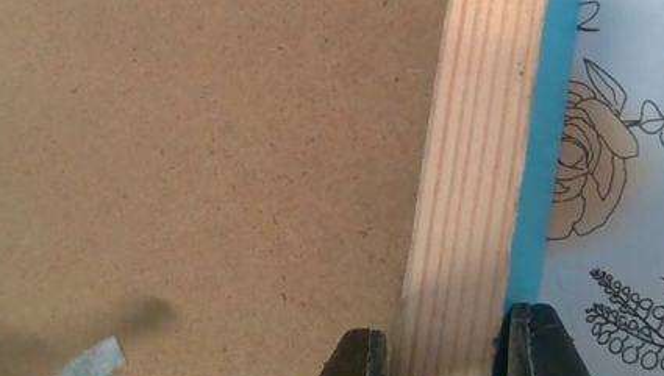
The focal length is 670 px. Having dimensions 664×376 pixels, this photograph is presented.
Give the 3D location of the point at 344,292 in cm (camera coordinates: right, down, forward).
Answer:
(0.2, 1.7, 11.0)

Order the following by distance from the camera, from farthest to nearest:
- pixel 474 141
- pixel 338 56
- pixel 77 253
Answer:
1. pixel 77 253
2. pixel 338 56
3. pixel 474 141

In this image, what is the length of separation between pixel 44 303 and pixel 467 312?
0.303ft

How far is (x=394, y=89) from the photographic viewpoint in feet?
0.350

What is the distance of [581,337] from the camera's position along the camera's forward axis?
100 mm

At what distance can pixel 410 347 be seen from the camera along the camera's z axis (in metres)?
0.089

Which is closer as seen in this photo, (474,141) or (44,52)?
(474,141)

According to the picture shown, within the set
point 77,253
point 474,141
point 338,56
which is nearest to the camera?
point 474,141

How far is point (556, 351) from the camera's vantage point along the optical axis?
0.252 feet

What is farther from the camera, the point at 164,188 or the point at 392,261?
the point at 164,188

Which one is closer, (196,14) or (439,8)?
(439,8)

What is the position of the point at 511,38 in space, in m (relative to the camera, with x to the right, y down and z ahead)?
(0.025, -0.020, 0.088)

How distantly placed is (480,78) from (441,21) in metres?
0.018

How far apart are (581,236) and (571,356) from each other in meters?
0.030

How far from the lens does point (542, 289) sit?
10.3 centimetres

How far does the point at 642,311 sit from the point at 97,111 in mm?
106

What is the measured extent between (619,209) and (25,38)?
124 mm

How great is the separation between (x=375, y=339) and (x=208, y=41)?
2.60 inches

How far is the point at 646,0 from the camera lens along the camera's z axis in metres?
0.096

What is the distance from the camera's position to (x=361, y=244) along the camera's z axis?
0.109 meters

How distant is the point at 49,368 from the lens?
0.141 m

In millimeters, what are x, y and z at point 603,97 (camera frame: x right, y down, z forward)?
(42, -14, 99)

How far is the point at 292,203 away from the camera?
11.5 cm
